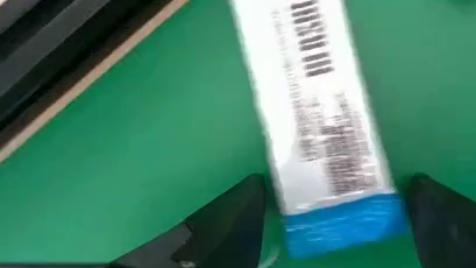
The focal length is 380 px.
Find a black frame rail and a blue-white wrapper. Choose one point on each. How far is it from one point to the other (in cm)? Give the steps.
Black frame rail: pixel (57, 26), depth ≈ 10.2 cm
Blue-white wrapper: pixel (306, 90), depth ≈ 10.3 cm
Offset in the image plane ≈ 7.0 cm
Depth offset = 10.3 - 10.2 = 0.1 cm
Straight-line distance = √(offset in the image plane² + depth offset²) = √(7.0² + 0.1²) = 7.0 cm
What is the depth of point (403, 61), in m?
0.113
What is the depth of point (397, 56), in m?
0.113
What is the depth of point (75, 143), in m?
0.113
